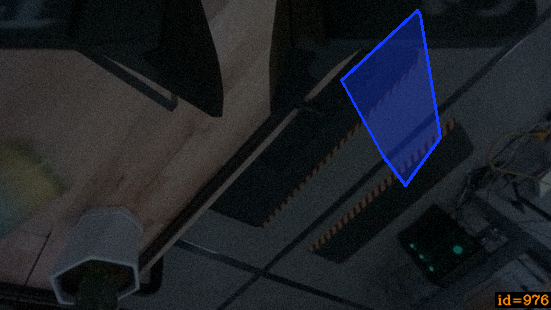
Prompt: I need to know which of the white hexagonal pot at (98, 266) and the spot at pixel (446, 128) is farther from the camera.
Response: The spot at pixel (446, 128).

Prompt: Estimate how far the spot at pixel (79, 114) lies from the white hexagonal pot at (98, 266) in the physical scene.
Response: Around 0.27 meters.

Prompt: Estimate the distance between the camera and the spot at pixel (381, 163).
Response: Around 2.04 meters.

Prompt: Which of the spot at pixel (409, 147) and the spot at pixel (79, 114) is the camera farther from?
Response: The spot at pixel (409, 147).

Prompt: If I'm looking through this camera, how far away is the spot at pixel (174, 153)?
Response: Around 0.55 meters.

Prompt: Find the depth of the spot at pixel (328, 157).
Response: Around 1.85 meters.

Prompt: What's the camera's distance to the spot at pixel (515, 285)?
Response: Around 2.40 meters.

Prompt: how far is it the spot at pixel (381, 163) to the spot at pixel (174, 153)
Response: Around 1.79 meters.

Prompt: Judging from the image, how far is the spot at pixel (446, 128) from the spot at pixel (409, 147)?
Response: Around 0.31 meters.

